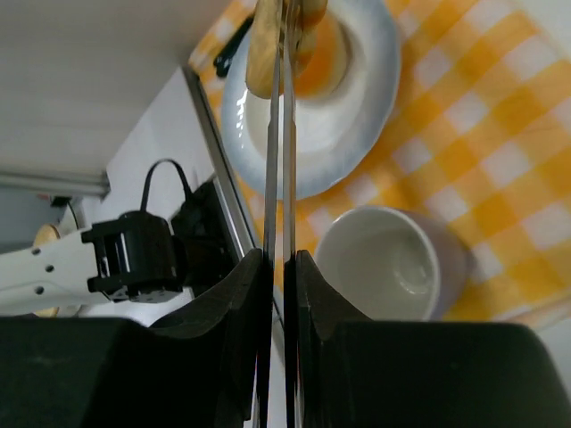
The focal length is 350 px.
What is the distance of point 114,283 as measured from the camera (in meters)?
0.310

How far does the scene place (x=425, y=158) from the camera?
0.283 meters

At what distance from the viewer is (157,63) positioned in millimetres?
501

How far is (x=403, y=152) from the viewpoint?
295 millimetres

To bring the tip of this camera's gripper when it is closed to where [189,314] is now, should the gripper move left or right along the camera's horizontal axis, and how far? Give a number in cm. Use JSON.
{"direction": "left", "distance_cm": 1.8}

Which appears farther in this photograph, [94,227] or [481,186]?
[94,227]

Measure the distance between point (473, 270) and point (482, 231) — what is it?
30 mm

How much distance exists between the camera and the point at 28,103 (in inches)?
19.28

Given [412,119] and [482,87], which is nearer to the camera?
[482,87]

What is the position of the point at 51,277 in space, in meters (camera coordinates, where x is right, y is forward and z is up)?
(-0.210, 0.300, -0.058)

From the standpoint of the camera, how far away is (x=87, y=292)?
0.306 metres

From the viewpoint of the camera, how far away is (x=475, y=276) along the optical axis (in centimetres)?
25.3

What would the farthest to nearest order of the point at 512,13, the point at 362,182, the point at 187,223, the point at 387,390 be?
the point at 187,223 > the point at 362,182 > the point at 512,13 > the point at 387,390

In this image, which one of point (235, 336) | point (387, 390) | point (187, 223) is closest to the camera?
point (387, 390)

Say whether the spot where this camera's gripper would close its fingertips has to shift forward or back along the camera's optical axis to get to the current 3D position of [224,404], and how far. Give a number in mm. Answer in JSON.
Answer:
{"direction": "back", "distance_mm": 81}

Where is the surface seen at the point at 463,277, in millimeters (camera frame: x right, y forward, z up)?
(118, 241, -46)

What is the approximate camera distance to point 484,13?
9.94 inches

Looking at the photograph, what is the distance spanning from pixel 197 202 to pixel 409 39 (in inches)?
12.39

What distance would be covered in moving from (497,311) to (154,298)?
30.5 cm

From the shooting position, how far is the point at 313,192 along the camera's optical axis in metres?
0.318

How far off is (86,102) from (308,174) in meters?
0.402

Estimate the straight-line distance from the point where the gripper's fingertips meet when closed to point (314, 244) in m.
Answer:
0.196

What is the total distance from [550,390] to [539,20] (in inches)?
11.48

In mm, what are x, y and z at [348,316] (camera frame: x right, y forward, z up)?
(13, 80, -24)

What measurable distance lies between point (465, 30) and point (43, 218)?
907mm

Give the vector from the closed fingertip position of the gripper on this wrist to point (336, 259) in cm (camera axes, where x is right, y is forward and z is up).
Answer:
(3.6, 9.4, -1.4)
